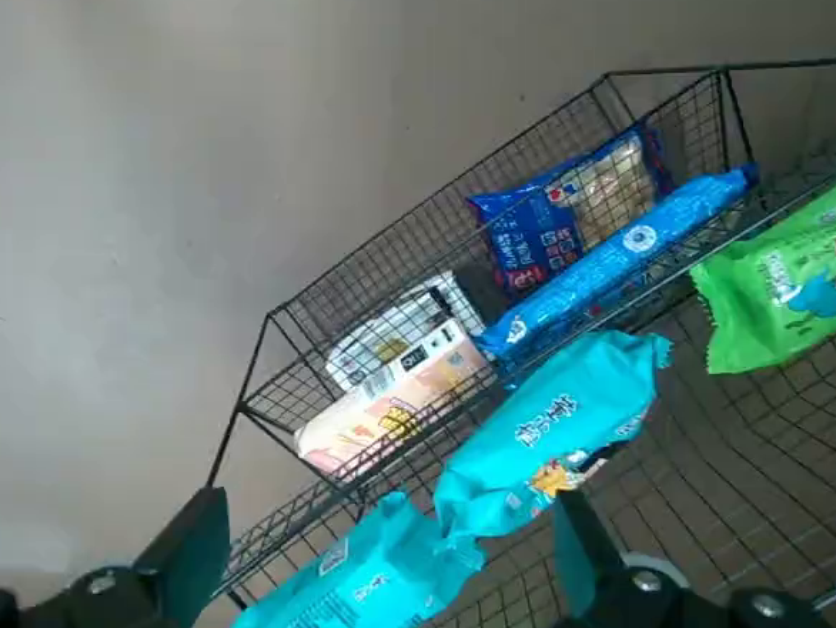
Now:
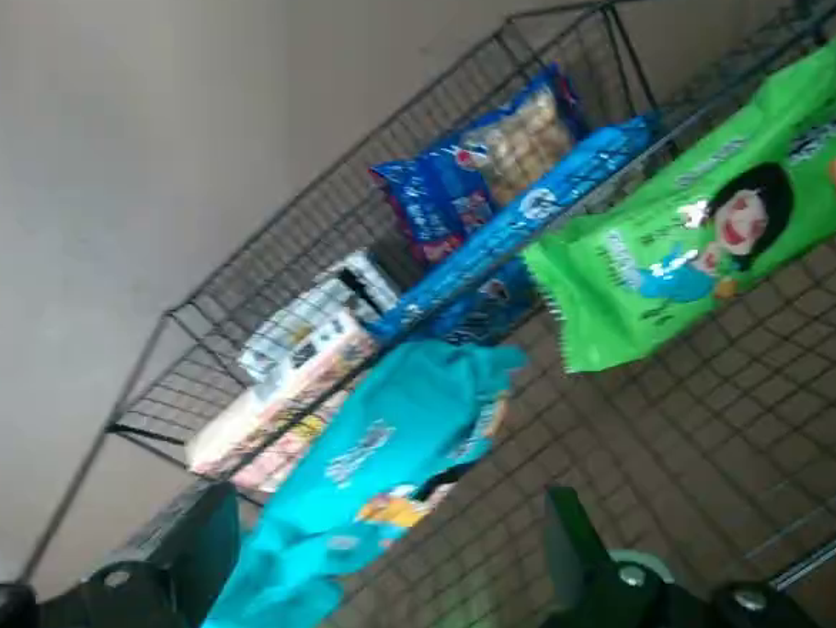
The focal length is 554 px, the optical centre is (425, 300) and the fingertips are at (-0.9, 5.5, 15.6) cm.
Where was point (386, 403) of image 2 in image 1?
[568, 380]
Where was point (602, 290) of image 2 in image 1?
[755, 302]
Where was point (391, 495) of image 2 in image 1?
[562, 462]
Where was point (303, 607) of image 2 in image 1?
[455, 564]
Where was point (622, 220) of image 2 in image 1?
[782, 244]
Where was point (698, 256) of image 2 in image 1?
out of view
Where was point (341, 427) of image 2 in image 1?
[528, 398]
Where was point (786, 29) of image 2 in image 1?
out of view
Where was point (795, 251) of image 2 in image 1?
out of view
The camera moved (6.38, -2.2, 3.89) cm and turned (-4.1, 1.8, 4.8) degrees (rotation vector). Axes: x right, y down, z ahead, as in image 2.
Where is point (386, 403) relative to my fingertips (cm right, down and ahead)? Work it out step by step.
Match in image 1: (568, 380)
Lens distortion: small
Corrected for the turn = (568, 380) rotated by (4.1, -1.8, -4.8) degrees = (553, 328)
Parallax in x = 553 - 386 = 167 px
Pixels from centre = 553 - 425 = 128 px
Depth = (focal length * move right - pixels from centre * move ahead) / parallax = (554 * 6.38 - 128 * 3.89) / 167 = (3534.52 - 497.92) / 167 = 3036.6 / 167 = 18.2 cm
Right of the camera = (x - centre x) * depth / focal length = (386 - 425) * 18.2 / 554 = -1.3 cm
Down from the camera = (y - centre y) * depth / focal length = (403 - 300) * 18.2 / 554 = 3.4 cm
From the fingertips = (right, down, depth) - fingertips = (-1.3, 3.4, 18.2) - (-0.9, 5.5, 15.6) = (-0.4, -2.1, 2.6) cm
Between the fingers? no
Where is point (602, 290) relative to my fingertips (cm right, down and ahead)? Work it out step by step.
Match in image 1: (755, 302)
Lens distortion: small
Corrected for the turn = (755, 302) rotated by (4.1, -1.8, -4.8) degrees = (731, 236)
Parallax in x = 731 - 602 = 129 px
Pixels from centre = 731 - 425 = 306 px
Depth = (focal length * move right - pixels from centre * move ahead) / parallax = (554 * 6.38 - 306 * 3.89) / 129 = (3534.52 - 1190.34) / 129 = 2344.18 / 129 = 18.2 cm
Right of the camera = (x - centre x) * depth / focal length = (602 - 425) * 18.2 / 554 = 5.8 cm
Down from the camera = (y - centre y) * depth / focal length = (290 - 300) * 18.2 / 554 = -0.3 cm
From the fingertips = (right, down, depth) - fingertips = (5.8, -0.3, 18.2) - (-0.9, 5.5, 15.6) = (6.7, -5.8, 2.6) cm
Between the fingers? no
